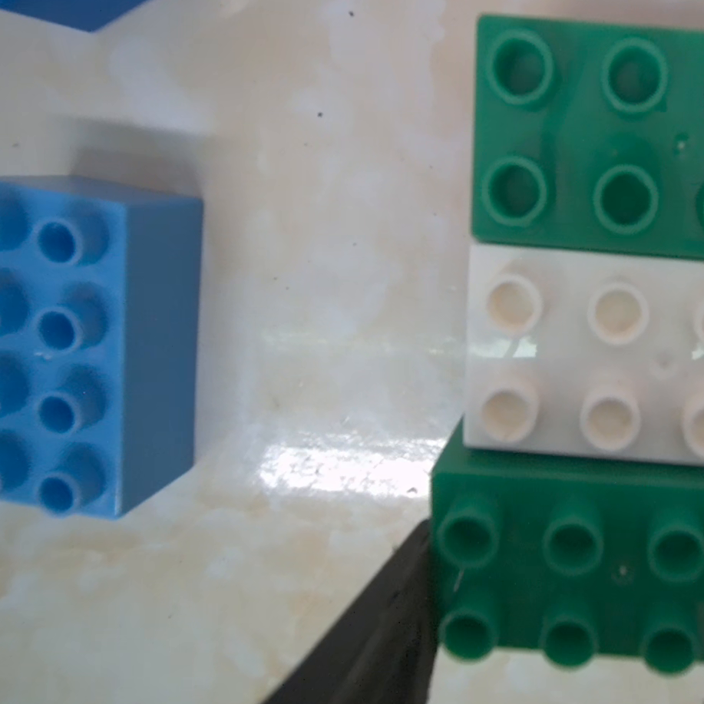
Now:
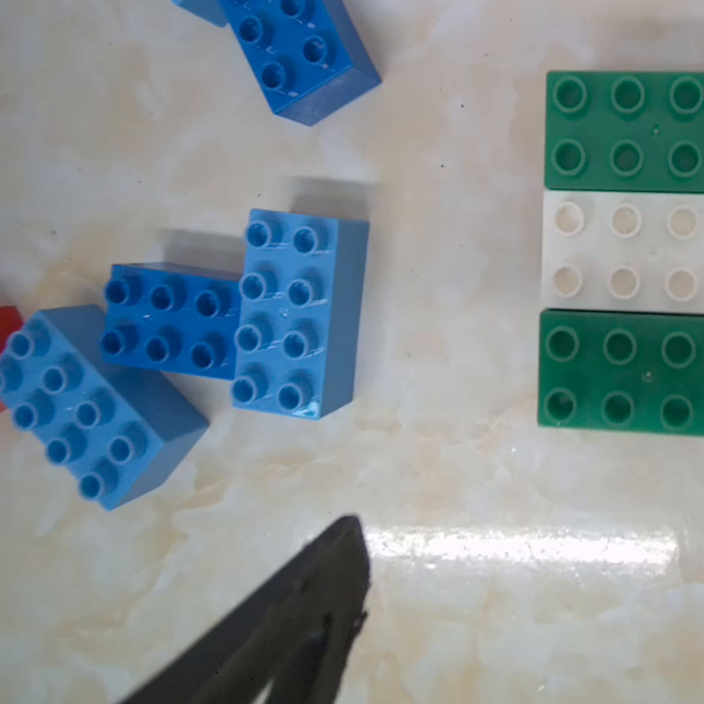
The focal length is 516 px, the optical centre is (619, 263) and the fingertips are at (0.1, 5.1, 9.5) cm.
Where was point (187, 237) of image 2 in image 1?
out of view
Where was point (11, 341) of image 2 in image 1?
out of view
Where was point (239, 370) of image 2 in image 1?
out of view
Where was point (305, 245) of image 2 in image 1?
[62, 249]
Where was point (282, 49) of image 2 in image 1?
out of view
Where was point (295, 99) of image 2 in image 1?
out of view
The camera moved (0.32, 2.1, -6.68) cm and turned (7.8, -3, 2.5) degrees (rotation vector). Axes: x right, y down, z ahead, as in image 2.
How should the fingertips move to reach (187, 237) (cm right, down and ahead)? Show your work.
Match in image 1: out of view, so can't triangulate
Depth by eye ≈ 19.4 cm
Right of the camera = (x - centre x) · depth / focal length = (187 - 619) · 19.4 / 516 = -16.2 cm
Down from the camera = (y - centre y) · depth / focal length = (237 - 263) · 19.4 / 516 = -1.0 cm
Offset = (right, down, depth) - fingertips = (-16.2, -1.0, 19.4) - (0.1, 5.1, 9.5) = (-16.3, -6.1, 9.9) cm
Between the fingers? no
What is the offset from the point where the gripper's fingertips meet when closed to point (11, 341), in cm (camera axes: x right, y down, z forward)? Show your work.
Match in image 1: out of view, so can't triangulate
Depth by eye ≈ 17.5 cm
Right of the camera ≈ -20.7 cm
Down from the camera ≈ 2.5 cm
Offset = (right, down, depth) - fingertips = (-20.7, 2.5, 17.5) - (0.1, 5.1, 9.5) = (-20.8, -2.6, 8.0) cm
Between the fingers? no
